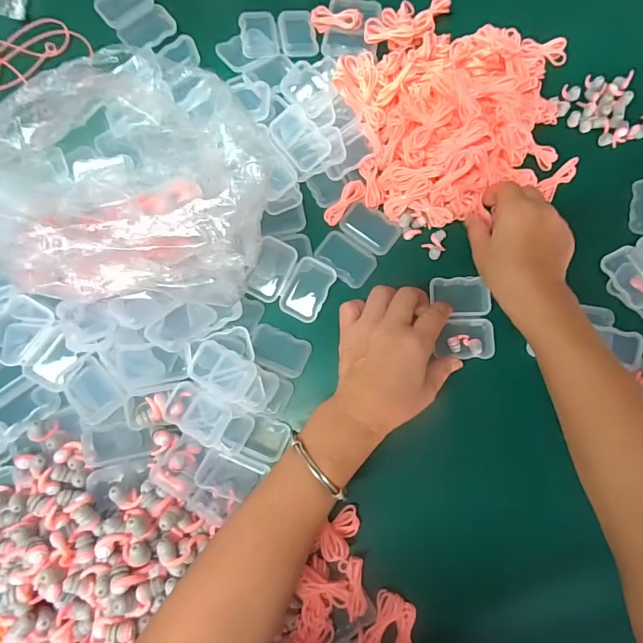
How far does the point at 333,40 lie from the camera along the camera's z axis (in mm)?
437

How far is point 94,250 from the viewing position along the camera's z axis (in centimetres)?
29.7

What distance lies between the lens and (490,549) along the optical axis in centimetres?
34.3

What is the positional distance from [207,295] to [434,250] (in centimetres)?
21.3

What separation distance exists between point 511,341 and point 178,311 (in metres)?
0.298

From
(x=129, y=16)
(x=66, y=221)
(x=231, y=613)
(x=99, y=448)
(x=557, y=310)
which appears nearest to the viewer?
(x=231, y=613)

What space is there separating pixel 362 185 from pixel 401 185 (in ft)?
0.123

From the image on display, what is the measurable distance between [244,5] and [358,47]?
186 millimetres

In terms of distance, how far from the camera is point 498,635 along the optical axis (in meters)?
0.342

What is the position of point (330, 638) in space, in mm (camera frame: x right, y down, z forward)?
(8, 259, 339)

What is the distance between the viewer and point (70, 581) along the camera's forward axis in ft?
0.996

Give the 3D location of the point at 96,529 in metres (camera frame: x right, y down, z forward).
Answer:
(-0.167, 0.156, 0.316)

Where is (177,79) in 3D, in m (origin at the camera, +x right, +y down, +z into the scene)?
(-0.138, -0.232, 0.416)

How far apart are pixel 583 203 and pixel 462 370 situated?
0.761 ft

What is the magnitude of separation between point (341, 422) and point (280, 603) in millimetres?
119

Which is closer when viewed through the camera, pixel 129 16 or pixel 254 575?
pixel 254 575

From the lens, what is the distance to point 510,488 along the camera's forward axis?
34.6cm

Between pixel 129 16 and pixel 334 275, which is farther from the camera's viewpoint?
pixel 129 16

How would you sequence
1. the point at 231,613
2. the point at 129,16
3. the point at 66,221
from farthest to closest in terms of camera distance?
1. the point at 129,16
2. the point at 66,221
3. the point at 231,613

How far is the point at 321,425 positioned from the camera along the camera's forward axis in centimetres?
31.2

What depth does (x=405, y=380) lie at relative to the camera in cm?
32.3

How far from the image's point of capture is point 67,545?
1.018ft

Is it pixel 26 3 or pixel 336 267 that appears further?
pixel 26 3
